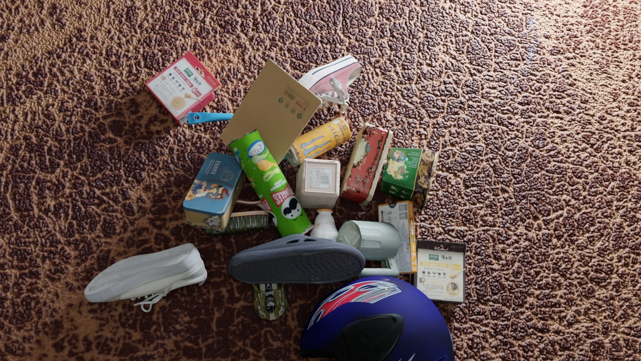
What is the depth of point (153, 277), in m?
0.874
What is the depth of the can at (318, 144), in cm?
101.7
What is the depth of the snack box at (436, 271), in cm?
98.8
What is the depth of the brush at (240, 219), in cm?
96.8
